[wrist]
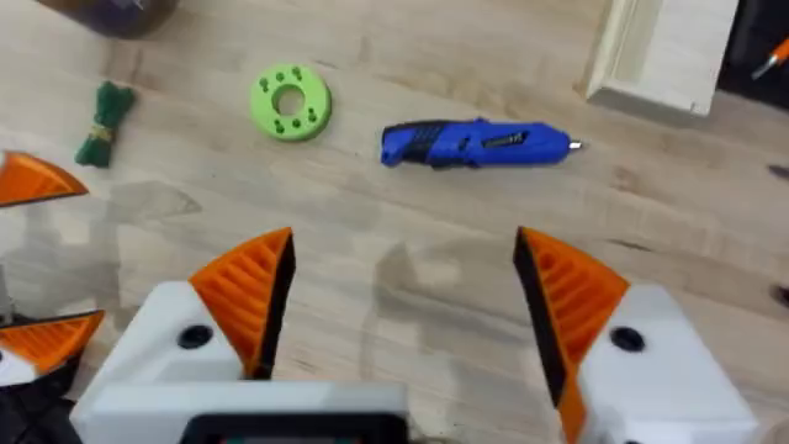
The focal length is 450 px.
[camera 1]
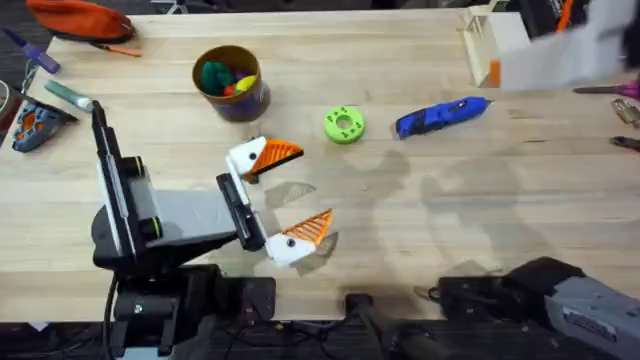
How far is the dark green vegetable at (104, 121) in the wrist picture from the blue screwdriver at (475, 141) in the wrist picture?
41.4 centimetres

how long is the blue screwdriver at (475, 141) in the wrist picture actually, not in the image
20.1 centimetres

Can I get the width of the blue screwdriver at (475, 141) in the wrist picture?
5.1 centimetres

